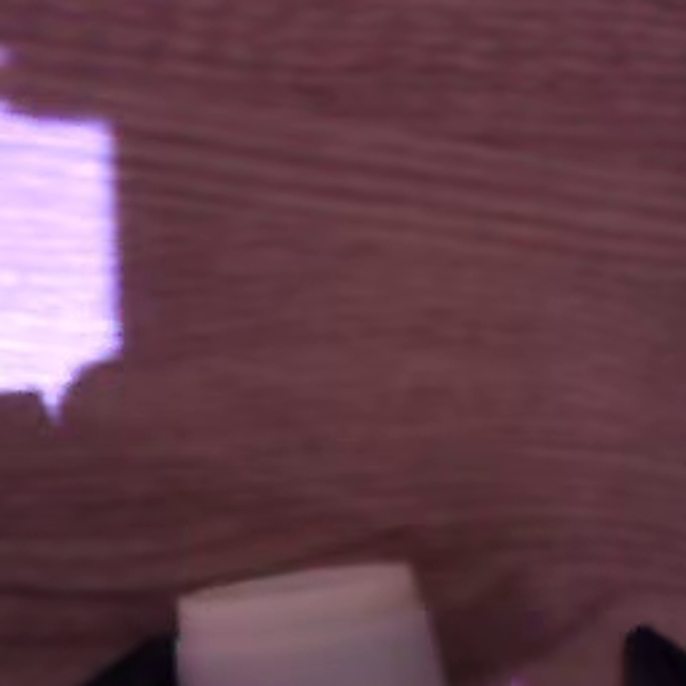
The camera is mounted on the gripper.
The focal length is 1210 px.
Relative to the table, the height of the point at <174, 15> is 0.0 cm.
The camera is 13.0 cm above the table.
